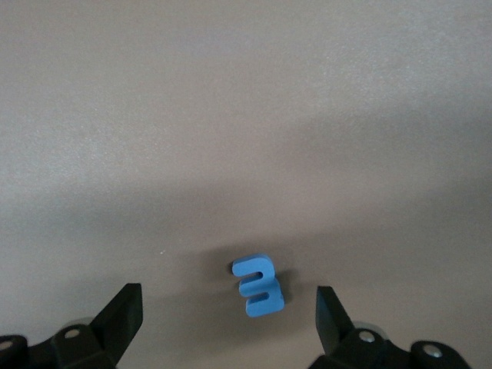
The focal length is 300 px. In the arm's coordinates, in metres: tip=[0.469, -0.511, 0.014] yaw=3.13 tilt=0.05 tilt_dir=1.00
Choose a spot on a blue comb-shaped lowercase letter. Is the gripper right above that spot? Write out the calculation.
Blue comb-shaped lowercase letter: pixel (260, 286)
Spot straight below the gripper: (232, 282)
Gap right in the image ~ 0.018 m
Gap up in the image ~ 0.000 m
Image right, in the arm's axes = (cos(yaw), sin(yaw)) = (cos(3.13), sin(3.13)) = (-1.000, 0.012)
Image up, in the arm's axes = (-sin(yaw), cos(yaw)) = (-0.012, -1.000)
Move = gap right * image right + gap up * image up = 0.018 * (-1.000, 0.012) + 0.000 * (-0.012, -1.000) = (-0.018, 0.000) m
Target = tip + move = (0.469, -0.511) + (-0.018, 0.000) = (0.451, -0.511) m
Length of the move = sqrt((-0.018)**2 + 0.000**2) = 0.018 m
Lined up (within 0.02 m)? 0.018 < 0.02, so yes
